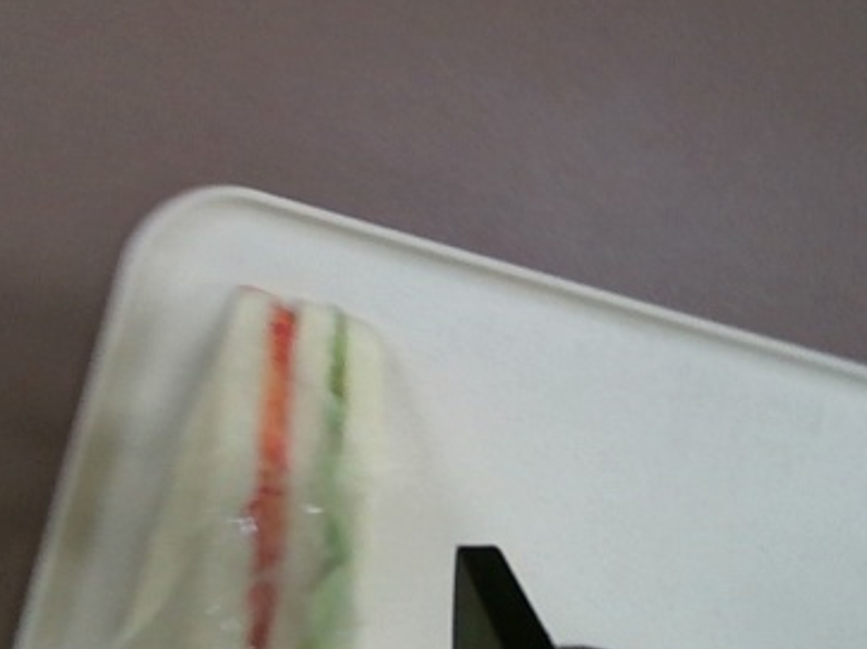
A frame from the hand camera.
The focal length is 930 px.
Input: Determine if the end effector, advanced 5 cm along its pointing direction, would still be short of the sandwich located at (269,583). Return a boolean.
Output: true
Input: From the jaws, how far left or right is the sandwich located at (269,583)? (in centimeters)
Output: The lateral shift required before the jaws line up with the sandwich located at (269,583) is 0.2 cm right.
